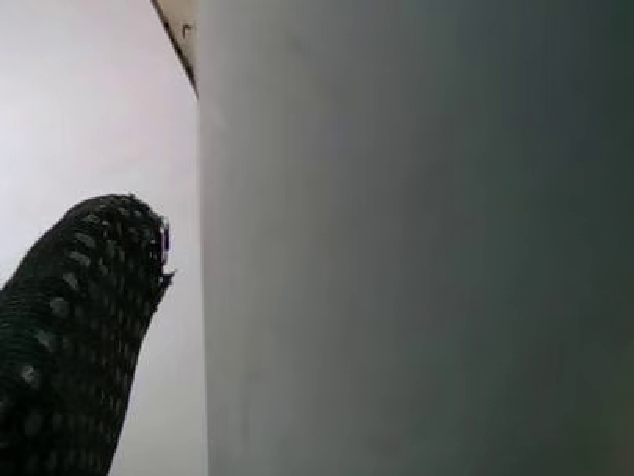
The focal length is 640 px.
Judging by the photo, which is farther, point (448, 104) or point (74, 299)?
point (74, 299)

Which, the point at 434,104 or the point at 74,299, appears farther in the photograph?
the point at 74,299

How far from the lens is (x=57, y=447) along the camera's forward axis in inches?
2.49

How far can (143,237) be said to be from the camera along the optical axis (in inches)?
3.51

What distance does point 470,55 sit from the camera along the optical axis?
0.132ft

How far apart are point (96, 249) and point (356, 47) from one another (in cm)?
4.8

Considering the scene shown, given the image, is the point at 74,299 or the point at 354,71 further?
the point at 74,299

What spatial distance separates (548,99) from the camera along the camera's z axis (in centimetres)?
4.0

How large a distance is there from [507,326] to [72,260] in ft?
0.163

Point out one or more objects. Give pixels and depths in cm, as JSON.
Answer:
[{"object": "leg", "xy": [473, 157], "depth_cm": 4.3}]

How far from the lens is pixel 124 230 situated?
0.278 feet

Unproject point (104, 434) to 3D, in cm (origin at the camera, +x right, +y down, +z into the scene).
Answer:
(-2.4, 2.2, 7.2)

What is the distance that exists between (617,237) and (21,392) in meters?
0.053

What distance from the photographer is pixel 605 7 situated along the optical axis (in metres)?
0.038

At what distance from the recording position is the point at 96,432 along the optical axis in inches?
2.76

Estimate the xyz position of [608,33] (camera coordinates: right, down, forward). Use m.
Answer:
(0.018, -0.013, 0.039)

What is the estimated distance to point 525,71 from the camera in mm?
40
